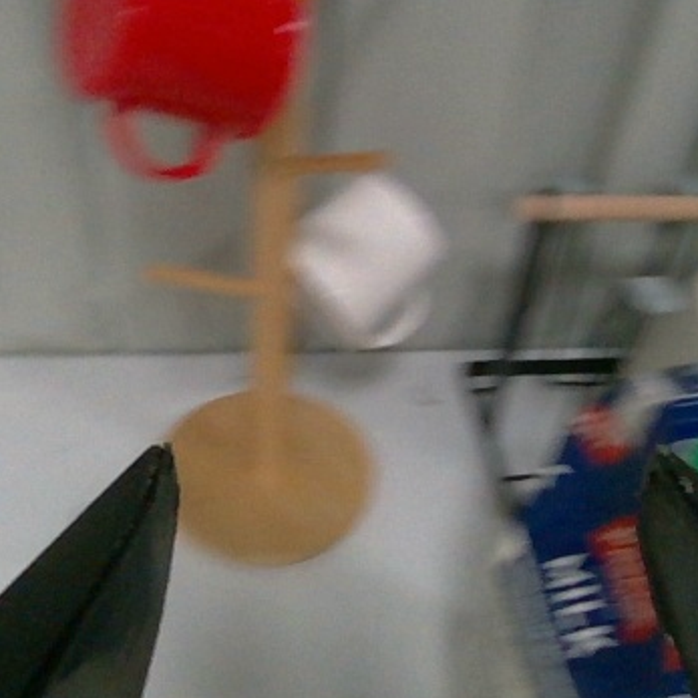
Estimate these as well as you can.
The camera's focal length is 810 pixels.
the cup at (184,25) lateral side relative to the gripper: Left.
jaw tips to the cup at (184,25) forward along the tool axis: 7.9 inches.
